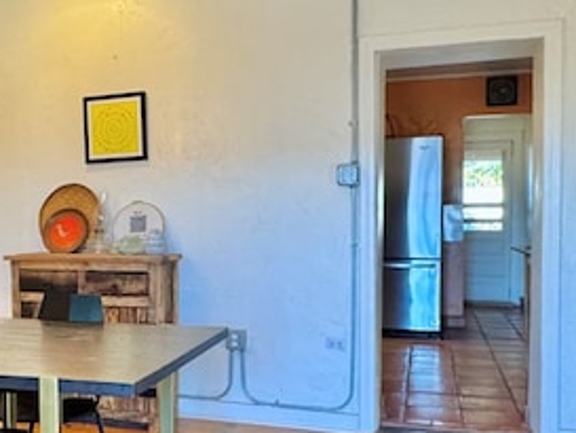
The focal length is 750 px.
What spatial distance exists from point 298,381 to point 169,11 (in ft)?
7.31

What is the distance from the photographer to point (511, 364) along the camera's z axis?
19.7 ft

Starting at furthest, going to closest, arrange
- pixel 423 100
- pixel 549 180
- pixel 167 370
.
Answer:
1. pixel 423 100
2. pixel 549 180
3. pixel 167 370

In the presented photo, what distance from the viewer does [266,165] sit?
13.9 feet

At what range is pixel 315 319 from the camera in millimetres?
4177

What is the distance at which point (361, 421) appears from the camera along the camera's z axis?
411 centimetres

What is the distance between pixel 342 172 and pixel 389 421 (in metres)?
1.45

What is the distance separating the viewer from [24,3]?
453 centimetres

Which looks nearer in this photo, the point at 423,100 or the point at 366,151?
the point at 366,151

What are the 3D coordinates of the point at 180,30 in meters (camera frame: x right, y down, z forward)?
(-0.63, -1.06, 4.30)

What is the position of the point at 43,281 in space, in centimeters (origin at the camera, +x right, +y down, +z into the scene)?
(-139, 37, 406)

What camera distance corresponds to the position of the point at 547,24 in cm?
394

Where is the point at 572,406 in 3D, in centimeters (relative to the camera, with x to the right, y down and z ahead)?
(138, 95, 394)

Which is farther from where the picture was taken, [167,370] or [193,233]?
[193,233]

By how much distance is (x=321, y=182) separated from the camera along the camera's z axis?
4164 millimetres

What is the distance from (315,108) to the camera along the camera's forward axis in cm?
416

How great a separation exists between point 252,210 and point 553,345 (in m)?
1.67

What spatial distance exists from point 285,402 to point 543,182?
175 cm

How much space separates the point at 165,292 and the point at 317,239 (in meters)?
0.88

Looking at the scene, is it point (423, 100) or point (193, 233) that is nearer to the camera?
point (193, 233)

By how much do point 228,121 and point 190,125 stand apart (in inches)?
9.0

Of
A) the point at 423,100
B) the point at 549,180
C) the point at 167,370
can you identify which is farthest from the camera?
the point at 423,100

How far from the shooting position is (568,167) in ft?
12.9
